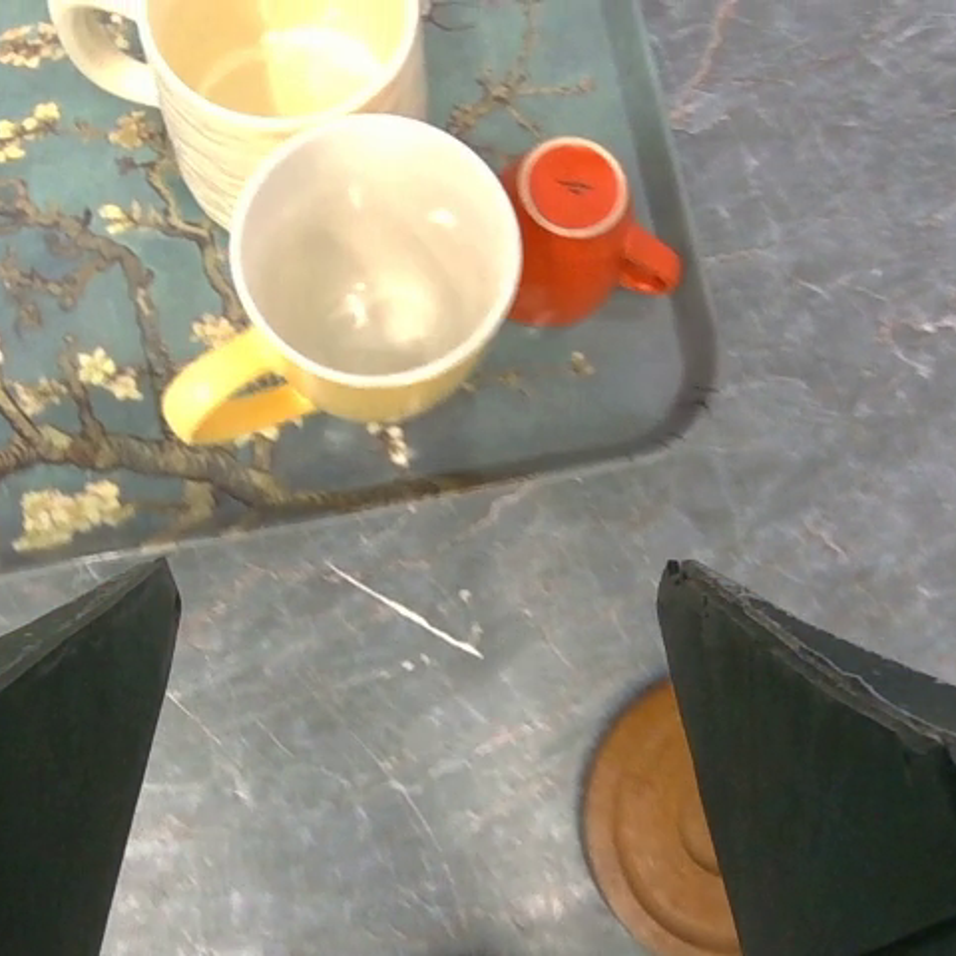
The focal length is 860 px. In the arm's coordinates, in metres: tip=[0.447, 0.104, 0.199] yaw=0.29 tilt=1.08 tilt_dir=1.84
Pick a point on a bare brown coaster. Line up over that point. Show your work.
Bare brown coaster: pixel (642, 811)
Going straight down, the gripper lands at: (407, 618)
Error right in the image ≈ 0.086 m
Error up in the image ≈ -0.071 m
Image right, in the arm's axes = (cos(yaw), sin(yaw)) = (cos(0.29), sin(0.29)) = (0.958, 0.286)
Image up, in the arm's axes = (-sin(yaw), cos(yaw)) = (-0.286, 0.958)
Move = error right × image right + error up × image up = 0.086 × (0.958, 0.286) + (-0.071) × (-0.286, 0.958) = (0.103, -0.043) m
Target = tip + move = (0.447, 0.104) + (0.103, -0.043) = (0.550, 0.061) m
Distance to move = √(0.103² + (-0.043)²) = 0.112 m
Lined up to begin with (within 0.02 m)? 0.112 ≥ 0.02, so no
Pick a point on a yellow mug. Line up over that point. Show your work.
Yellow mug: pixel (373, 238)
Going straight down, the gripper lands at: (407, 618)
Error right in the image ≈ -0.010 m
Error up in the image ≈ 0.105 m
Image right, in the arm's axes = (cos(yaw), sin(yaw)) = (cos(0.29), sin(0.29)) = (0.958, 0.286)
Image up, in the arm's axes = (-sin(yaw), cos(yaw)) = (-0.286, 0.958)
Move = error right × image right + error up × image up = -0.010 × (0.958, 0.286) + 0.105 × (-0.286, 0.958) = (-0.040, 0.098) m
Target = tip + move = (0.447, 0.104) + (-0.040, 0.098) = (0.407, 0.202) m
Distance to move = √((-0.040)² + 0.098²) = 0.106 m
Lined up to begin with (within 0.02 m)? 0.106 ≥ 0.02, so no
